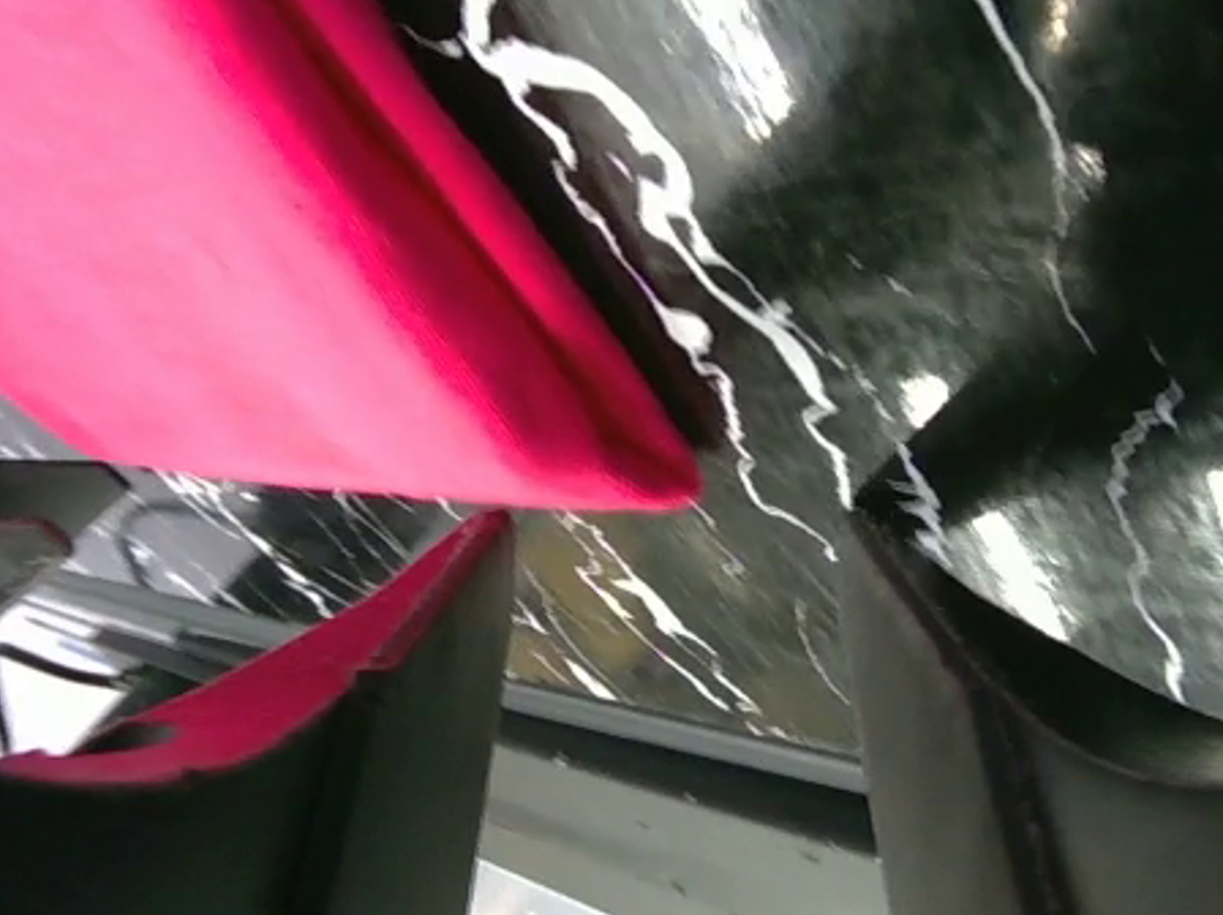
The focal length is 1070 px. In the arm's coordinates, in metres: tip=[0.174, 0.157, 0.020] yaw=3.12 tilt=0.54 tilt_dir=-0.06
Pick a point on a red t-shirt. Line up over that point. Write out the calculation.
Red t-shirt: pixel (132, 172)
Spot straight below the gripper: (708, 491)
Error right in the image ~ -0.091 m
Error up in the image ~ 0.031 m
Image right, in the arm's axes = (cos(yaw), sin(yaw)) = (cos(3.12), sin(3.12)) = (-1.000, 0.022)
Image up, in the arm's axes = (-sin(yaw), cos(yaw)) = (-0.022, -1.000)
Move = error right * image right + error up * image up = -0.091 * (-1.000, 0.022) + 0.031 * (-0.022, -1.000) = (0.090, -0.033) m
New position = tip + move = (0.174, 0.157) + (0.090, -0.033) = (0.264, 0.124) m
Distance to move = sqrt(0.090**2 + (-0.033)**2) = 0.096 m
Lined up already (within 0.02 m)? 0.096 >= 0.02, so no
